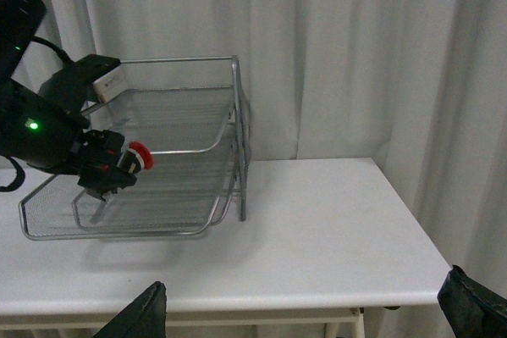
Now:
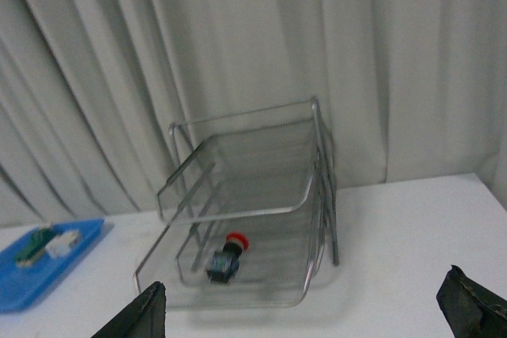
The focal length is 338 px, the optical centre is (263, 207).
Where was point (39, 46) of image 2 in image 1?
out of view
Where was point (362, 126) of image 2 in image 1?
[278, 100]
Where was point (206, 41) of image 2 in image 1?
out of view
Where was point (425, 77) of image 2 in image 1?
[336, 60]
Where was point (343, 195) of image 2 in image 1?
[256, 166]
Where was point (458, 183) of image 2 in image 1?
[357, 163]
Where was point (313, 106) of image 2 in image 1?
[233, 65]
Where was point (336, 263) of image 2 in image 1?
[242, 219]
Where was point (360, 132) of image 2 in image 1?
[276, 105]
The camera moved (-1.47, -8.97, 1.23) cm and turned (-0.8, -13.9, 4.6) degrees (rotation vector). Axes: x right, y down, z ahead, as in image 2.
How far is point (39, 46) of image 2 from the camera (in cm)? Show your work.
Same point in image 1: out of view, so can't triangulate
Estimated depth ≈ 71.3 cm
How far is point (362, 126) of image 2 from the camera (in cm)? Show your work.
Same point in image 1: (278, 100)
Lens distortion: small
Without the rotation = (278, 100) rotated by (0.8, 13.9, -4.6) degrees = (353, 86)
Disparity in y = 86 − 126 = -40 px
Pixels from centre = 86 − 207 = -121 px
Depth = (focal length × move down − pixels from centre × move ahead) ÷ disparity = (338 × (-8.97) − (-121) × 1.23) ÷ (-40) = (-3031.86 − (-148.83)) ÷ (-40) = -2883.03 ÷ (-40) = 72.1 cm
